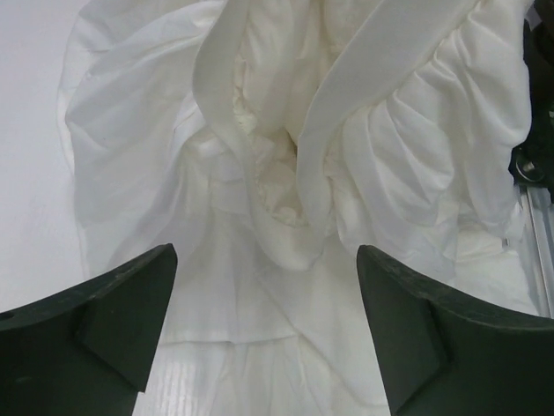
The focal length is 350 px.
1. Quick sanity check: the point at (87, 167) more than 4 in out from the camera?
Yes
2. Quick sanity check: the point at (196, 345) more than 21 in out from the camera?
No
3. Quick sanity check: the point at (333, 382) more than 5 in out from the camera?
Yes
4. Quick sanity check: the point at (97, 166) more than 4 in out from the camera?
Yes
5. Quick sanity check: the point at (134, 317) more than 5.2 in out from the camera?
No
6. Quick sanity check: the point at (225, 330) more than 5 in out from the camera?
Yes
